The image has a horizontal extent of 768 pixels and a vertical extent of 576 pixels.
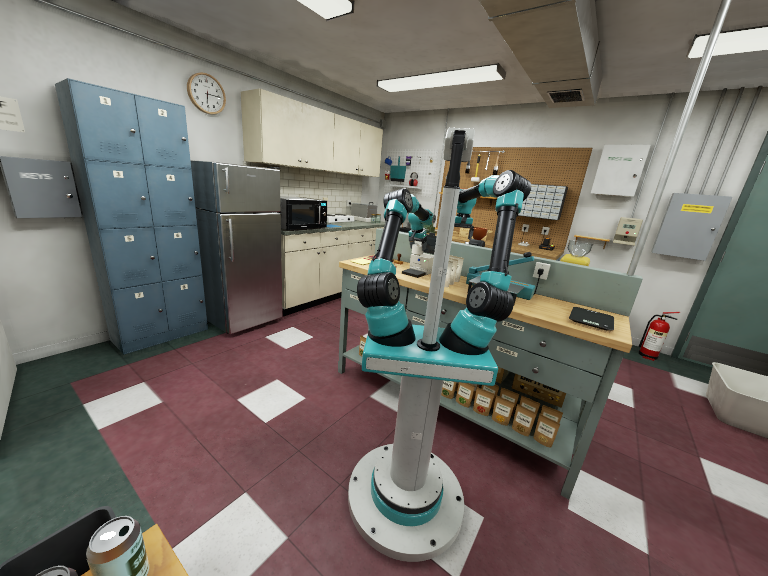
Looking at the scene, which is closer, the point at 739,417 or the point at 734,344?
the point at 739,417

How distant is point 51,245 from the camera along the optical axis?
2.115m

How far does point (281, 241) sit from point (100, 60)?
5.511 feet

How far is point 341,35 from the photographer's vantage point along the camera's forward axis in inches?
88.50

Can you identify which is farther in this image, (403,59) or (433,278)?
(403,59)

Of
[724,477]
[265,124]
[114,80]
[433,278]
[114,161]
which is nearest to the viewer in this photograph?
[433,278]

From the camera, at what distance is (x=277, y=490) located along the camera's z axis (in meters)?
1.433

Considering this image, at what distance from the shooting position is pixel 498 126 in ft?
11.966

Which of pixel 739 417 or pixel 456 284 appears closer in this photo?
pixel 456 284

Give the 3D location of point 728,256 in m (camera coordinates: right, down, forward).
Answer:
(3.084, -0.282, 2.746)

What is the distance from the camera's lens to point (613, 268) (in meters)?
3.277

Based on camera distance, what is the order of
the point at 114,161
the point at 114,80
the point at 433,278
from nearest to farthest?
the point at 433,278 < the point at 114,161 < the point at 114,80

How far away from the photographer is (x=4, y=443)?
154.1cm

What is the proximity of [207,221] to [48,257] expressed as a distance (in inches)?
39.89

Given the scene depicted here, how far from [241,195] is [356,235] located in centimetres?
150.1

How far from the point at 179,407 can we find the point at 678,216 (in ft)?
14.108

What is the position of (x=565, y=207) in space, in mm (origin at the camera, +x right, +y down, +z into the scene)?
(2014, -893, 3404)

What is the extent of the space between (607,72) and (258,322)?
3641 millimetres

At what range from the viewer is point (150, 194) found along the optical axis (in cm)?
221.2

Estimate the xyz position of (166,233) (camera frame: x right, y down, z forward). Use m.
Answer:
(-1.669, -0.418, 2.354)

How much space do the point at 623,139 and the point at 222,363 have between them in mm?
4184

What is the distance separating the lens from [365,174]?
157.99 inches

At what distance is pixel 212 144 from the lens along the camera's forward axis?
276.4cm
